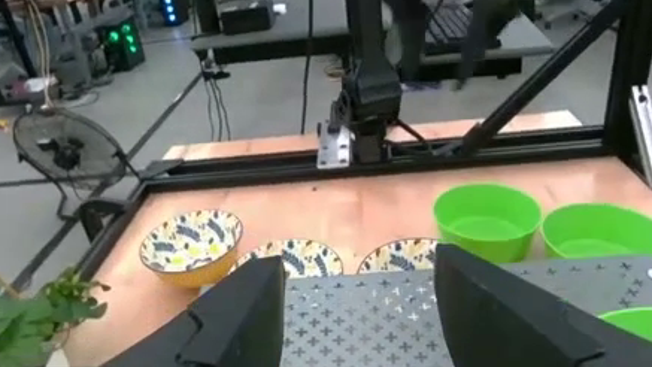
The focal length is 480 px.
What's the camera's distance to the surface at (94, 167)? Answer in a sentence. The depth at the surface at (94, 167) is 2319mm.
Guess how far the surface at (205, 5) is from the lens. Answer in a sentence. The surface at (205, 5) has a depth from the camera of 1057mm.
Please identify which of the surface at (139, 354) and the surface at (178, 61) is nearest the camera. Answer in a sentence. Between the surface at (139, 354) and the surface at (178, 61), the lens is nearest to the surface at (139, 354).
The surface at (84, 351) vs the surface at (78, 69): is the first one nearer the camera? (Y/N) Y
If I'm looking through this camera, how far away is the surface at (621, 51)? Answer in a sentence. From the viewpoint of this photo, the surface at (621, 51) is 663mm away.
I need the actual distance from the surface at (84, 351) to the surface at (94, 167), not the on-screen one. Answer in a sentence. The surface at (84, 351) and the surface at (94, 167) are 2032mm apart.
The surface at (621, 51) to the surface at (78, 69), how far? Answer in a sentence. The distance separating the surface at (621, 51) and the surface at (78, 69) is roughly 4531mm.
